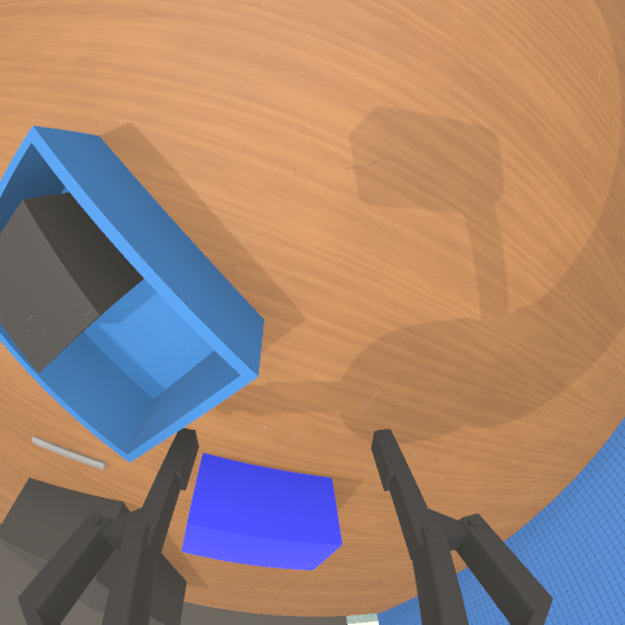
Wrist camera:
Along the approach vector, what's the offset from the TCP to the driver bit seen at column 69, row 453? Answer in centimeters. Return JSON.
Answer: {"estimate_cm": 2.3}
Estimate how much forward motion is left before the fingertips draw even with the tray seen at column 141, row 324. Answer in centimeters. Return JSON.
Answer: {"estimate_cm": 2.0}
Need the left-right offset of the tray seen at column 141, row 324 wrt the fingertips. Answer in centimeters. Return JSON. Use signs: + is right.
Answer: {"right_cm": -6.3}
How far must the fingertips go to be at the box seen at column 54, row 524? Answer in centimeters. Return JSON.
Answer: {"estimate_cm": 21.4}
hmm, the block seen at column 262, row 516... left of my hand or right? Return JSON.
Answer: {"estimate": "left"}
